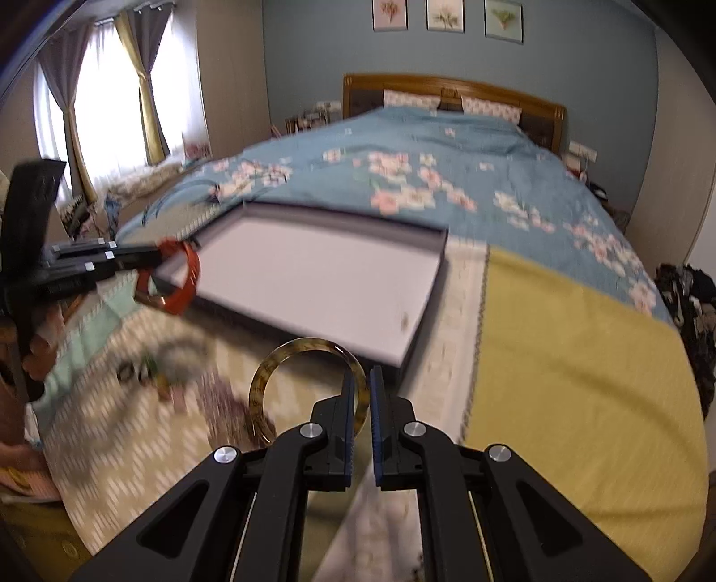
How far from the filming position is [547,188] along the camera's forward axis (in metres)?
0.791

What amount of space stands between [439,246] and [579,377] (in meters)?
0.200

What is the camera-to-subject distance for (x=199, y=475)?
0.050m

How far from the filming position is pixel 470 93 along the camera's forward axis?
143.0cm

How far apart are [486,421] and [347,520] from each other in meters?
0.110

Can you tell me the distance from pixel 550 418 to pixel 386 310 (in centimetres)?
16.4

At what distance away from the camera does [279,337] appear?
201 mm

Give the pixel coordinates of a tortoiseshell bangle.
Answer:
(269,372)

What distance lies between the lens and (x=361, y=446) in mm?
155

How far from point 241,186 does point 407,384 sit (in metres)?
0.869

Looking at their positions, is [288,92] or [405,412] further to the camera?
[288,92]

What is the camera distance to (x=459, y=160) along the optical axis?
873 mm

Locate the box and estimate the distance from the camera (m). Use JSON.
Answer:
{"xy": [313, 278], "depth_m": 0.269}

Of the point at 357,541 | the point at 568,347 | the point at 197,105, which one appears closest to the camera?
the point at 357,541

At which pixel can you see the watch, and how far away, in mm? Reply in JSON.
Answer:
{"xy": [190, 278], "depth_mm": 176}

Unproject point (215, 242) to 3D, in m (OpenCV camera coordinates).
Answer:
(-0.196, -0.091, 0.331)

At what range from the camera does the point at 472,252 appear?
291 mm

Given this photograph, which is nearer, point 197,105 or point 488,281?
point 488,281

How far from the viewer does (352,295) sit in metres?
0.251

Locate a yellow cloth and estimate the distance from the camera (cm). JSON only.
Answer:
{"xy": [582, 381], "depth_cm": 17.1}

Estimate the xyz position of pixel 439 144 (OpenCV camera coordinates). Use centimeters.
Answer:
(35.8, -74.5, 103.9)
